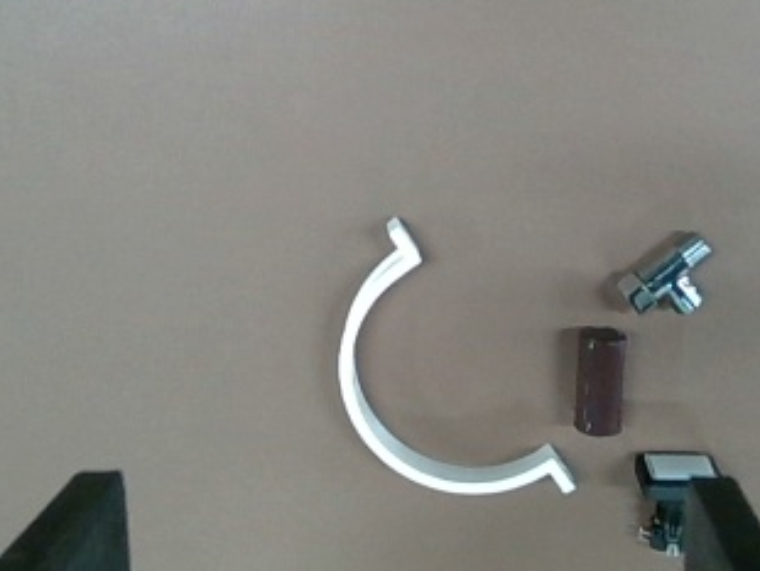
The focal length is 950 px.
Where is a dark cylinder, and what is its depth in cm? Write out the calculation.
Pixel: (601, 344)
Edges: (597, 435), (603, 327)
Size in the image = √((603 − 597)² + (435 − 327)²) = 108 px
True size ≈ 6.6 cm
Depth = focal length × true size ÷ size in the image = 950 × 6.6 ÷ 108 = 58.1 cm
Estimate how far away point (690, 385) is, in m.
0.60
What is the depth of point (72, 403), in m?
0.58
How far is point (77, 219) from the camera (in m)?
0.57
